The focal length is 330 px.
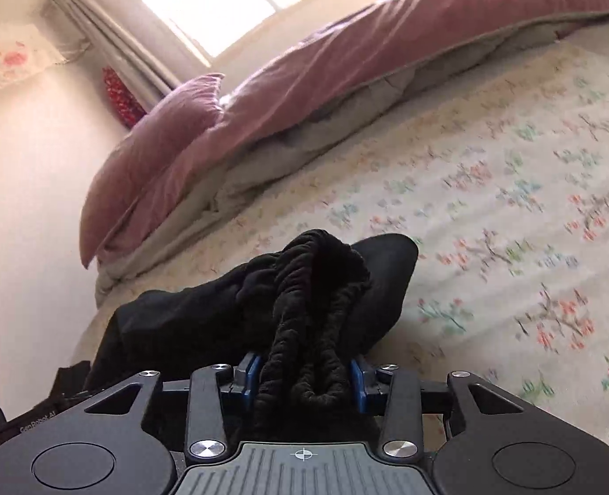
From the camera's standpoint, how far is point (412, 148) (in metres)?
0.418

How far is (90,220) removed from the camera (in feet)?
2.735

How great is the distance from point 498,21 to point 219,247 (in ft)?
2.173

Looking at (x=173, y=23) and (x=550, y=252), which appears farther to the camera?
(x=173, y=23)

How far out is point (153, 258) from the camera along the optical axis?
802 mm

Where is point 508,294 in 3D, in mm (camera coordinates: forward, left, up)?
(193, -139, -29)

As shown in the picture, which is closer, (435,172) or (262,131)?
(435,172)

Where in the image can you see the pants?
[215,303]

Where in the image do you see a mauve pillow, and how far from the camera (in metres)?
[150,154], 0.715 metres

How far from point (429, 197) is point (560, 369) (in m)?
0.222

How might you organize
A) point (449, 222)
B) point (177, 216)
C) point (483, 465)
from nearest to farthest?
point (483, 465), point (449, 222), point (177, 216)

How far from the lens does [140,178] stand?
743 millimetres

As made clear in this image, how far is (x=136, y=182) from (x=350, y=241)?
64.3cm

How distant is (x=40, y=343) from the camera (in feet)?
3.564

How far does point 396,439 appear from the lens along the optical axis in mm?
57

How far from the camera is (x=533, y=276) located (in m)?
0.188

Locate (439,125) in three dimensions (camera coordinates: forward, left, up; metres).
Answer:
(0.423, -0.192, 0.178)

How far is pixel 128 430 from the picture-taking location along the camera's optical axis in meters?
0.054

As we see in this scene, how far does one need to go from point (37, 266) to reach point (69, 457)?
5.611 feet
